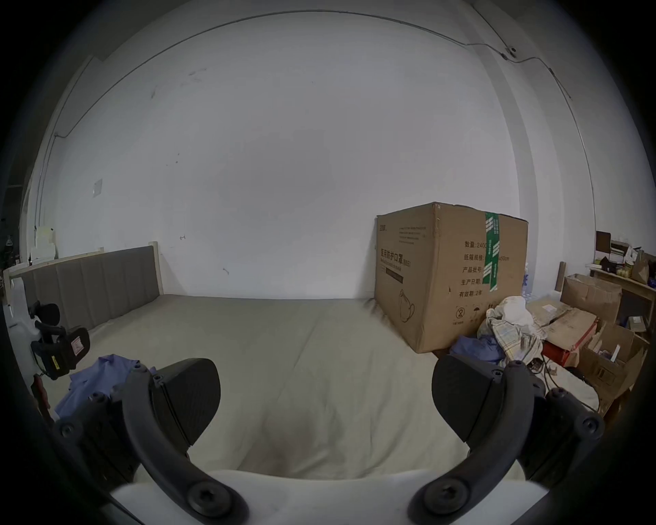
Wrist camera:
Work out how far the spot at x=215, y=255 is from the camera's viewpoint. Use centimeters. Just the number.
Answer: 108.8
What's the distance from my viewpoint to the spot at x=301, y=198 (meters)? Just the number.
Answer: 1.067
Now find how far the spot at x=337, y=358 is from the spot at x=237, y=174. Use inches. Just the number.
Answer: 43.9
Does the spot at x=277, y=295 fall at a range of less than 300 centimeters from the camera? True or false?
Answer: true
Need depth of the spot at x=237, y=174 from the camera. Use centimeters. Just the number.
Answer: 102.0
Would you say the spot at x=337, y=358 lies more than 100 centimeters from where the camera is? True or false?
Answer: false
